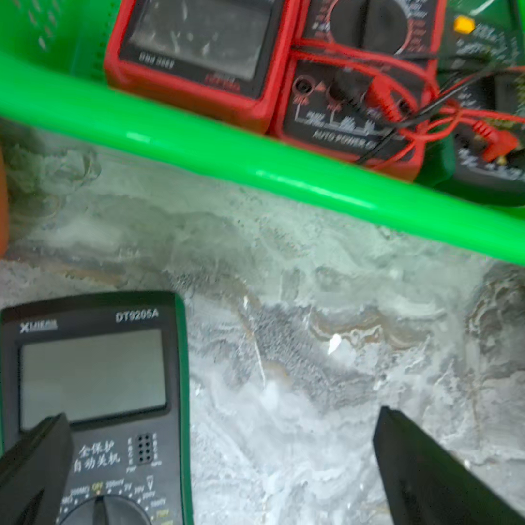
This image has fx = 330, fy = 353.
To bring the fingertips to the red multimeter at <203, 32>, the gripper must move 9 millimeters left, 101 millimeters up and 106 millimeters forward.
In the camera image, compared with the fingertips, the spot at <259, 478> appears lower.
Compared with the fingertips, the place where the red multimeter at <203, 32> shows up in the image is higher.
